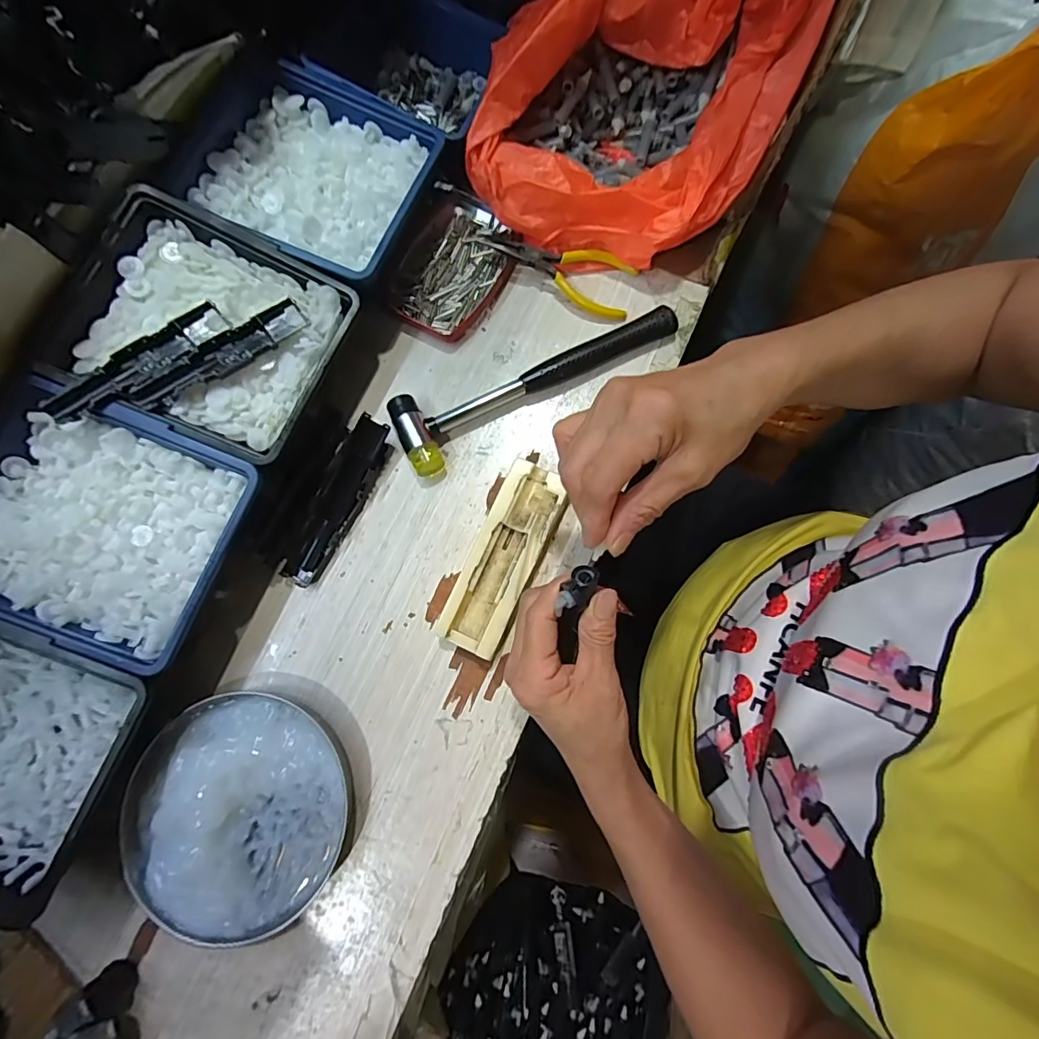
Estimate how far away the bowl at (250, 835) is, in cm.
32.4
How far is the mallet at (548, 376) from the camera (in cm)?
38.9
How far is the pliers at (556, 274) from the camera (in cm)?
40.6
